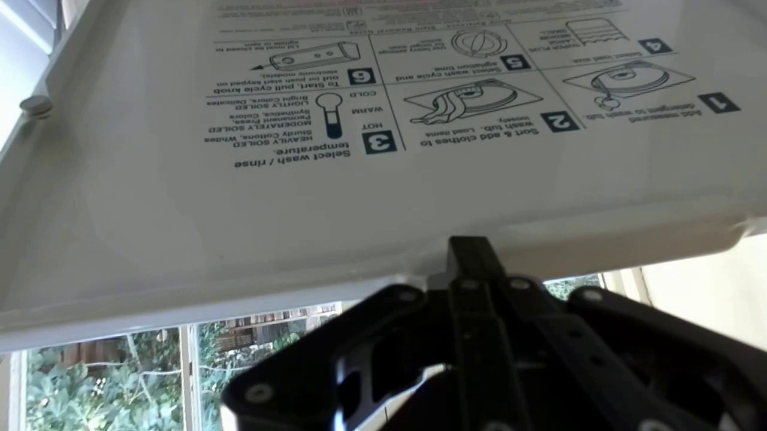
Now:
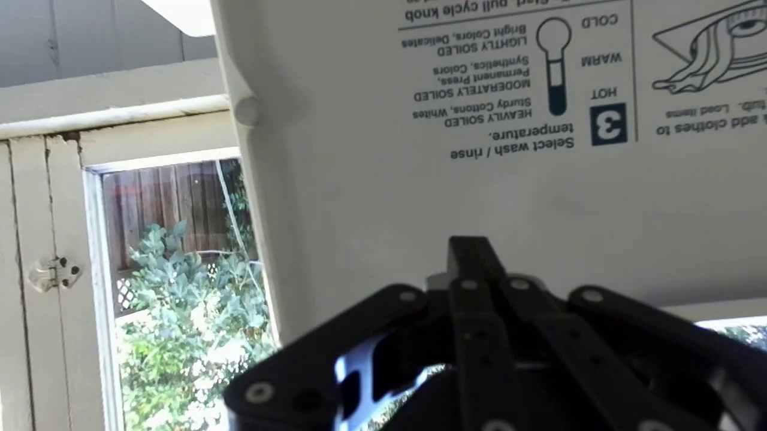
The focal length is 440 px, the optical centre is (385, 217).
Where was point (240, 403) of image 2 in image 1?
on the gripper
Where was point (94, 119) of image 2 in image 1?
hidden
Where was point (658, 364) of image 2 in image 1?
on the gripper
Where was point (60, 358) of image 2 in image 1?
out of view
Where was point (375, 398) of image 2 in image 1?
moved
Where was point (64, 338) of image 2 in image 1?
out of view
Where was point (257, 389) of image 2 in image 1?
on the gripper
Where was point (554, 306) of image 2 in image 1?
on the gripper
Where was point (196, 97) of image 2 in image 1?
hidden
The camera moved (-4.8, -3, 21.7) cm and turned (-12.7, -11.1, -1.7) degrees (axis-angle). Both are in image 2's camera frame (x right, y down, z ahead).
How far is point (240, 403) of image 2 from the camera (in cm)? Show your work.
In image 1: it moves with the camera, so can't triangulate
Estimated depth ≈ 8.1 cm
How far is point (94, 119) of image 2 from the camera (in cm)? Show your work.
In image 1: hidden, so can't triangulate
Estimated depth ≈ 51.8 cm
